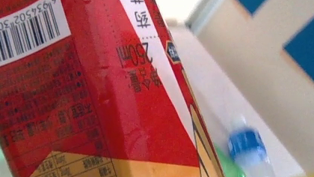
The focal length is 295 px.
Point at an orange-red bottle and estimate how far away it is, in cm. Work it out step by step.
Position in the image: (81, 115)
Endpoints: (8, 164), (193, 95)
Size in pixels = sqrt((193 - 8)^2 + (164 - 95)^2) = 197 px
Actual size ≈ 4.6 cm
Distance = focal length * actual size / size in pixels = 295 * 4.6 / 197 = 6.9 cm
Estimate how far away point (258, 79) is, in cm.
77.2
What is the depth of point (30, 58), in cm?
6.6
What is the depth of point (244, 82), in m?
0.806
